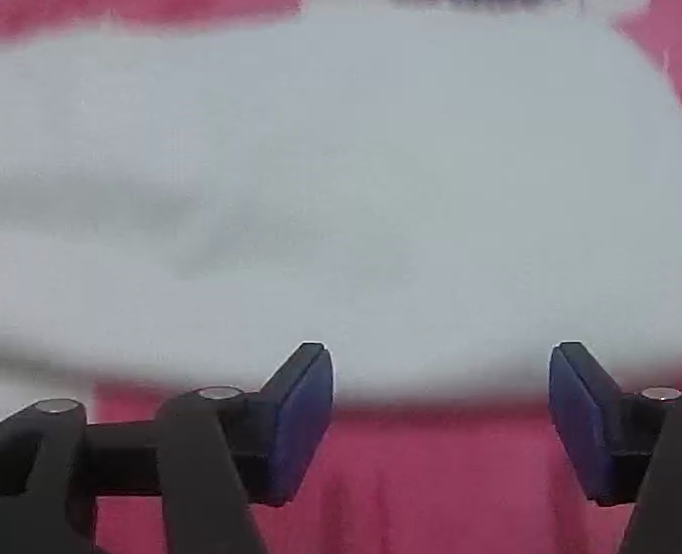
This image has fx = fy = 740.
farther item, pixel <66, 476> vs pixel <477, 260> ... pixel <477, 260>
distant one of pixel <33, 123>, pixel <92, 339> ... pixel <33, 123>
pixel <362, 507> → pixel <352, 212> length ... 102 mm
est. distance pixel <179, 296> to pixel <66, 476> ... 157 mm
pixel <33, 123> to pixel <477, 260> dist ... 241 mm
